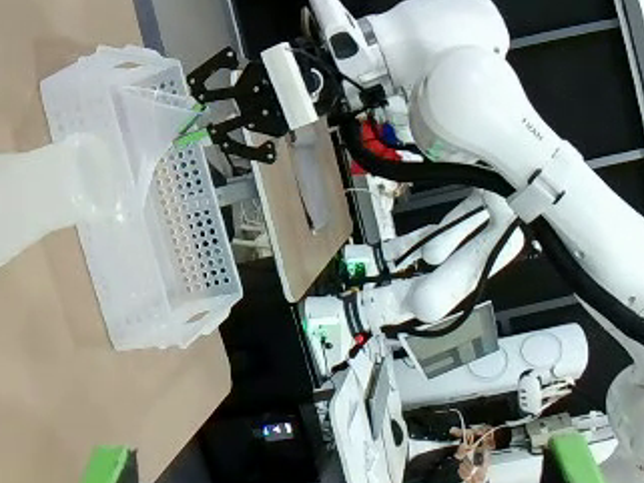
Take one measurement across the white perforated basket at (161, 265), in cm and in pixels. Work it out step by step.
Real size ~ 29.0 cm
Edges: (102, 48), (183, 345)
Size in pixels = sqrt((183 - 102)**2 + (345 - 48)**2) = 308 px
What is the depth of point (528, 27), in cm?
456.4
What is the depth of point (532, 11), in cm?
453.5
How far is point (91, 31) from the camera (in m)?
0.755
